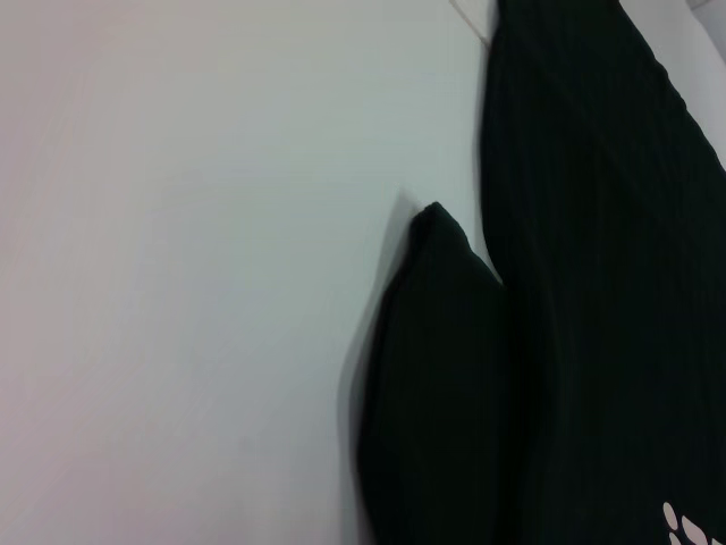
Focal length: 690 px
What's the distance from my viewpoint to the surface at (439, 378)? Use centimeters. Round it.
Around 24 cm.
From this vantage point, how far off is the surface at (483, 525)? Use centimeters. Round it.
Around 23 cm.
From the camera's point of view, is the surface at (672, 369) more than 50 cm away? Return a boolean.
False
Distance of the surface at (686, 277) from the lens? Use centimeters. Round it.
Around 50 cm.
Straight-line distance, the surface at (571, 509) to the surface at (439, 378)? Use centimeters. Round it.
Around 8 cm.
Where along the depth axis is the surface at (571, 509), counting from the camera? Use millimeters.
Around 267 mm.
